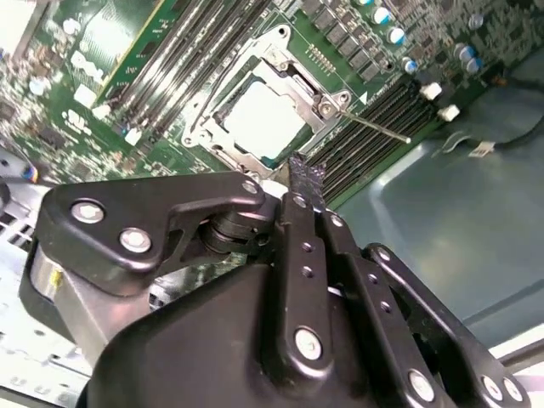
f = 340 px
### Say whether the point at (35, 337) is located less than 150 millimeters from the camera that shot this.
No.

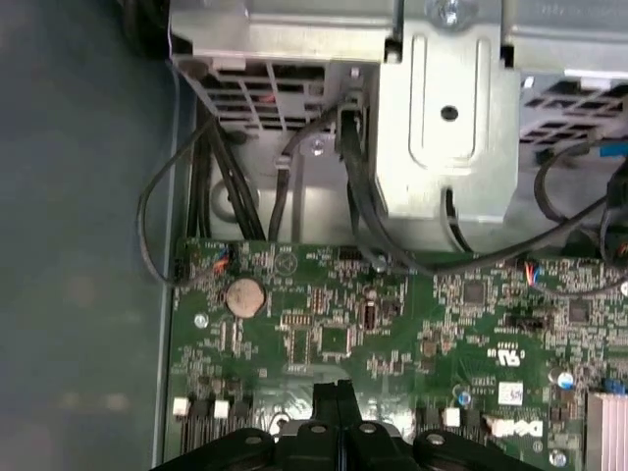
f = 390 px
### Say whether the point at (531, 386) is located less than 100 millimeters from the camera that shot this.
No.

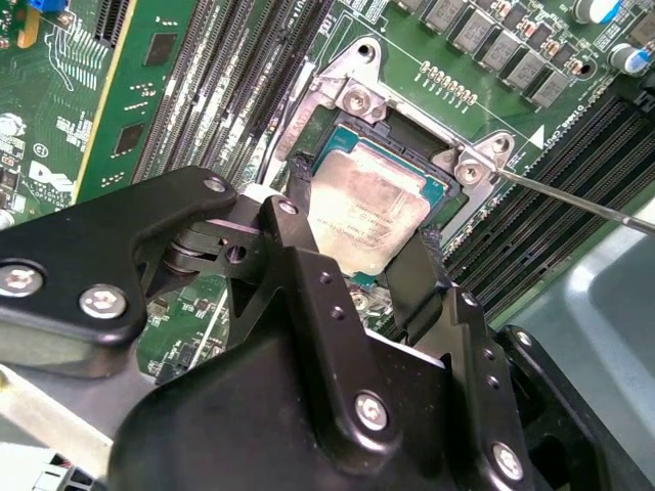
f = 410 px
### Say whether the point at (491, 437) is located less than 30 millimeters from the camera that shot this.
No.

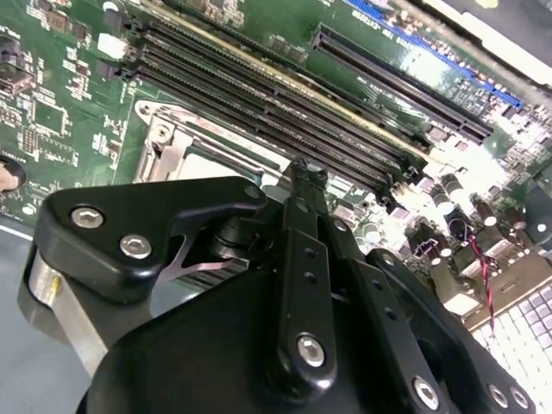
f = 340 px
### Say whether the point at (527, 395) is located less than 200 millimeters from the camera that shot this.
Yes.

